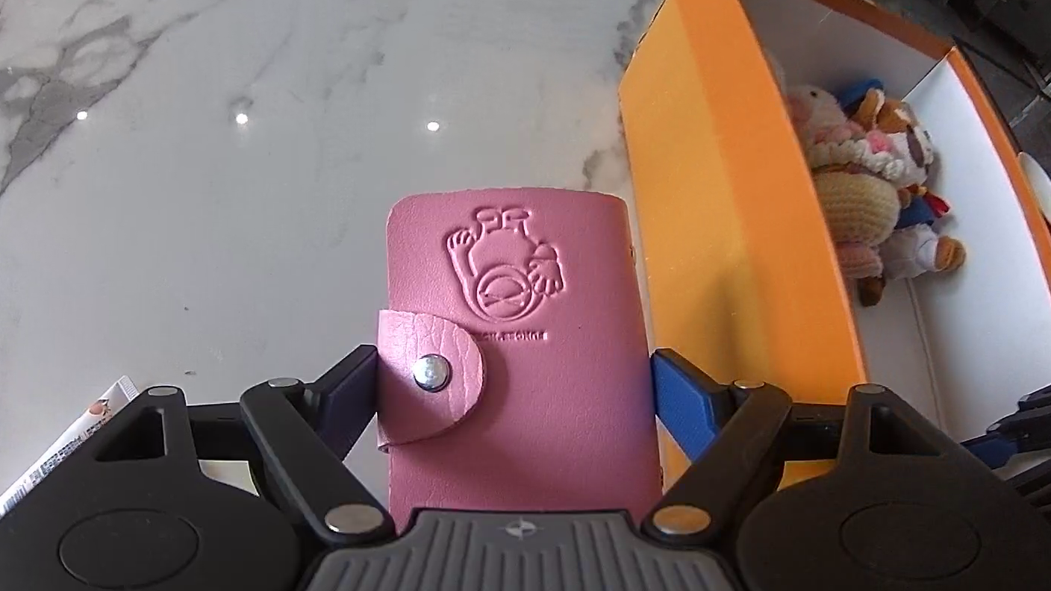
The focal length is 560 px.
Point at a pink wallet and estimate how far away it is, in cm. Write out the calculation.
Position in the image: (516, 310)
Endpoints: (379, 361), (647, 353)
Apparent size = √((647 - 379)² + (361 - 353)²) = 268 px
True size ≈ 6.3 cm
Distance from the camera = focal length × true size / apparent size = 560 × 6.3 / 268 = 13.2 cm
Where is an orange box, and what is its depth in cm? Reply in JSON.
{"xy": [743, 279], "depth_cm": 17.8}
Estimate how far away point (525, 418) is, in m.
0.120
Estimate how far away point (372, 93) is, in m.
0.264
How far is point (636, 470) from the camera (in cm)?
11.6
